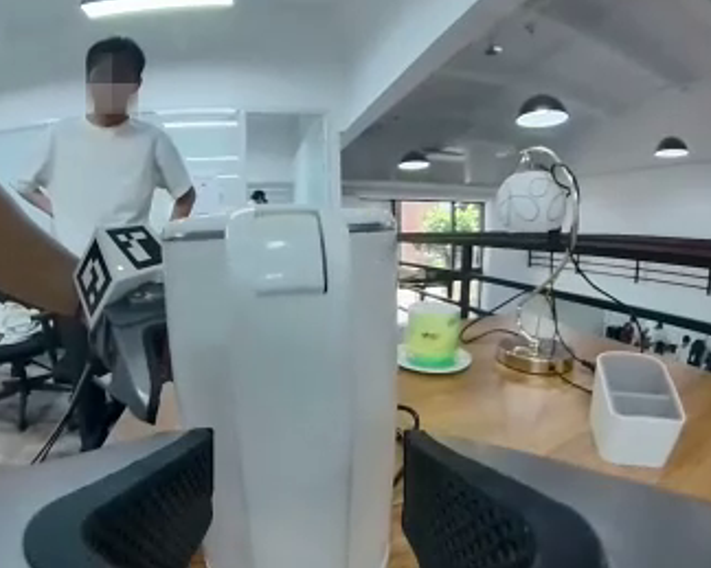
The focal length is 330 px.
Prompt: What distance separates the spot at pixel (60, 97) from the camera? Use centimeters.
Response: 241.8

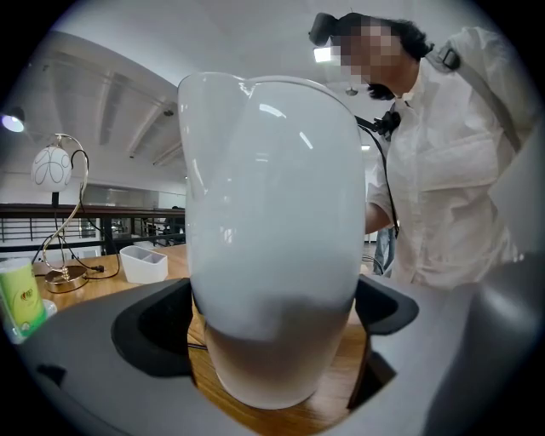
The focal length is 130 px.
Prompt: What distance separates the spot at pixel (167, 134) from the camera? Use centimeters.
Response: 295.8

